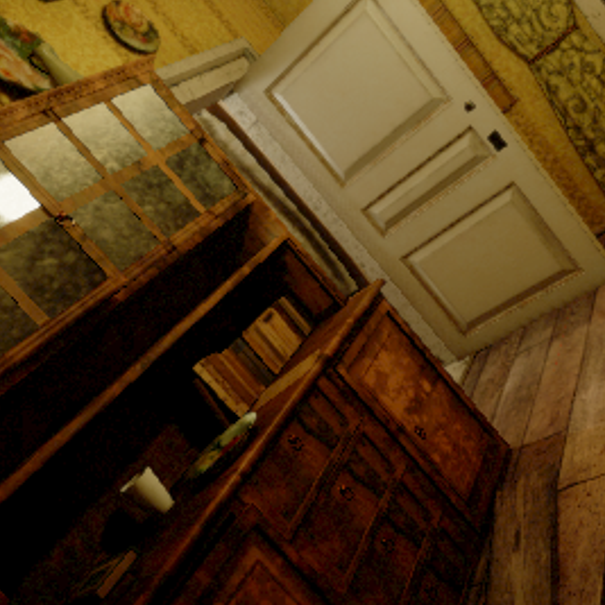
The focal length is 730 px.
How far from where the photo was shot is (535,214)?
3763 millimetres

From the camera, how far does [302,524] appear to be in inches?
83.7

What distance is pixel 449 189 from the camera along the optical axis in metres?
3.90

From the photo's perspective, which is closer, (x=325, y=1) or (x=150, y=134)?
(x=150, y=134)

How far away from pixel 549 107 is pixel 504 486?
8.09 ft

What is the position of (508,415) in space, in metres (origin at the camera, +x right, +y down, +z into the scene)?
(1.00, 0.54, 3.37)

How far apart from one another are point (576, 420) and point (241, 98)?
2.54 metres

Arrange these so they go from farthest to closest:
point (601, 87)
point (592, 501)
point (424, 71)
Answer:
point (601, 87) → point (424, 71) → point (592, 501)

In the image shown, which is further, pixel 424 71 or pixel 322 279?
pixel 424 71

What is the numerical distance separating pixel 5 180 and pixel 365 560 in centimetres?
156

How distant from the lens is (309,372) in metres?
2.44

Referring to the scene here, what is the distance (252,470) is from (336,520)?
1.08 ft

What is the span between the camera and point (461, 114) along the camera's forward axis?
3.66m

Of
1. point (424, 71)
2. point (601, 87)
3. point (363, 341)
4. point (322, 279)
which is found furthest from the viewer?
point (601, 87)

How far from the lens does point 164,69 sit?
3615 mm

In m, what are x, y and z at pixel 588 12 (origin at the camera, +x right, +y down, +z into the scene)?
(1.60, -1.60, 3.93)

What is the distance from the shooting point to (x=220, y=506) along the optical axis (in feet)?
6.43

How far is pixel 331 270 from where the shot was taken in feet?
17.7

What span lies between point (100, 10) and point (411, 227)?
193cm

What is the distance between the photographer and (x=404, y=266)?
424 centimetres

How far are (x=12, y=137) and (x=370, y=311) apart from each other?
1.40m

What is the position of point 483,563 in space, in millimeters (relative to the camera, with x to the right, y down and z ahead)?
(666, 946, 2559)

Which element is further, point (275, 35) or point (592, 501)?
point (275, 35)
